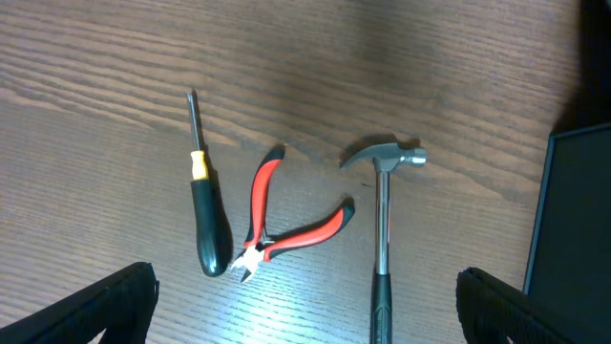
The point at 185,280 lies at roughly 256 mm from the camera.
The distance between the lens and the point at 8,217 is 263 mm.
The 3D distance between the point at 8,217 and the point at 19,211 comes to 11 mm.
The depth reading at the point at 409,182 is 254 mm.
